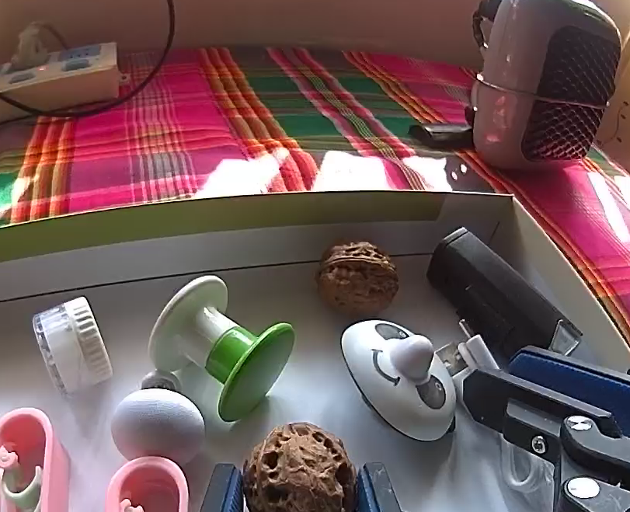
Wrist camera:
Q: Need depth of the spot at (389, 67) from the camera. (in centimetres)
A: 44.7 cm
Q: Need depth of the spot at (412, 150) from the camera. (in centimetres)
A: 30.6 cm
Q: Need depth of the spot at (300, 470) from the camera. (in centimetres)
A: 10.1 cm
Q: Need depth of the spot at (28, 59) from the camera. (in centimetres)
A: 29.5 cm
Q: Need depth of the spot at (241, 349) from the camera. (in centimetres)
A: 12.9 cm
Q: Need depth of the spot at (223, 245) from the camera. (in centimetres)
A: 17.8 cm
